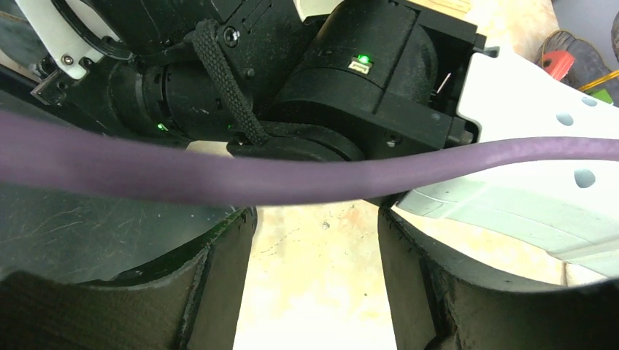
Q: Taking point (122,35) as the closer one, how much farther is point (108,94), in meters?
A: Approximately 0.064 m
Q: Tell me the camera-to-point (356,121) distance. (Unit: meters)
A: Approximately 0.105 m
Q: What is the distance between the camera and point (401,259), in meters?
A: Approximately 0.111 m
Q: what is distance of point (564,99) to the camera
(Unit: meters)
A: Approximately 0.116 m
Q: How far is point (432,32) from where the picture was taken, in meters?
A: Approximately 0.125 m
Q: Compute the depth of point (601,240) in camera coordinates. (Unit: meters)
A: Approximately 0.120 m
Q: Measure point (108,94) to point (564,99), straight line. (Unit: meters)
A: Approximately 0.232 m
